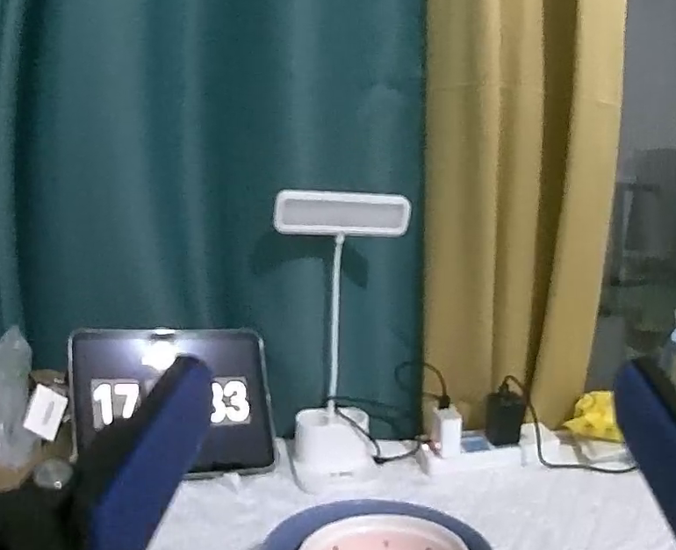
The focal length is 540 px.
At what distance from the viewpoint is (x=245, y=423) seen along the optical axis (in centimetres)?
64.1

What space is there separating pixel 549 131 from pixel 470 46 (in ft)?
0.55

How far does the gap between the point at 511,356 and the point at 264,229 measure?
14.76 inches

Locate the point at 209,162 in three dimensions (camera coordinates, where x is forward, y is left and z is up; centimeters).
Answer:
(67.3, 16.8, 14.0)

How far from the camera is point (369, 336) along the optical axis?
73.9 centimetres

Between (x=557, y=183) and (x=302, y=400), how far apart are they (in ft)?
1.44

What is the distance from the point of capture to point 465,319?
68.1 cm

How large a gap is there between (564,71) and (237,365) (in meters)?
0.56

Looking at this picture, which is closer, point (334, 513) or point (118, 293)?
point (334, 513)

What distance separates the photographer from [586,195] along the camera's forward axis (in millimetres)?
631

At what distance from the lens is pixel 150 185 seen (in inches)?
25.54

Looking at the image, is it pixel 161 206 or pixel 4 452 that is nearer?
pixel 4 452

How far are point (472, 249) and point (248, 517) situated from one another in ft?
1.36

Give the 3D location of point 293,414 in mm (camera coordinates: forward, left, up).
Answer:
(704, 62, -186)

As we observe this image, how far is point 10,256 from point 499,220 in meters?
0.66

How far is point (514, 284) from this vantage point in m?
0.70

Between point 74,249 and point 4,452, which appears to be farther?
point 74,249

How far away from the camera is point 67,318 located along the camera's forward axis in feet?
2.19

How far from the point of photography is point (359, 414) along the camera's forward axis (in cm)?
67.9

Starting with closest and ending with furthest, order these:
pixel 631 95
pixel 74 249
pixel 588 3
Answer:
pixel 588 3
pixel 74 249
pixel 631 95

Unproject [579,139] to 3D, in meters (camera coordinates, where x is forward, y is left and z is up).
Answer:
(0.605, -0.298, 0.165)

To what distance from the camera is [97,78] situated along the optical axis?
591mm

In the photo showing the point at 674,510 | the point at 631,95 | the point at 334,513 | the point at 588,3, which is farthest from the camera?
the point at 631,95
